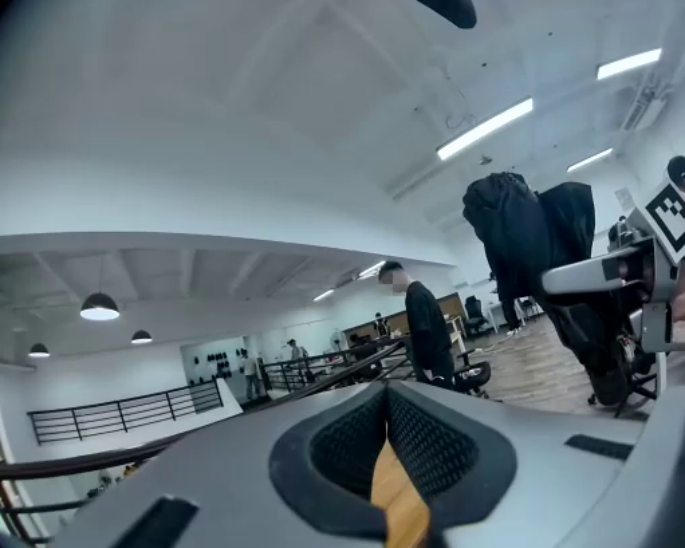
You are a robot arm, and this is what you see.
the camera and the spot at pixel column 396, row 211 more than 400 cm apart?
no
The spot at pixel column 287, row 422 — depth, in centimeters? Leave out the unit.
7.2
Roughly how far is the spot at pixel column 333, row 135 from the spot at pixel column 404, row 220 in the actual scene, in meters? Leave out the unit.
1.733
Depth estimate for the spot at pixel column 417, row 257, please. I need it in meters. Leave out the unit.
3.092
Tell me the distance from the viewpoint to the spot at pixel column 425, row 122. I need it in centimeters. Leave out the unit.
216.9
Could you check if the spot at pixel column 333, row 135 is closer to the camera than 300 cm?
yes
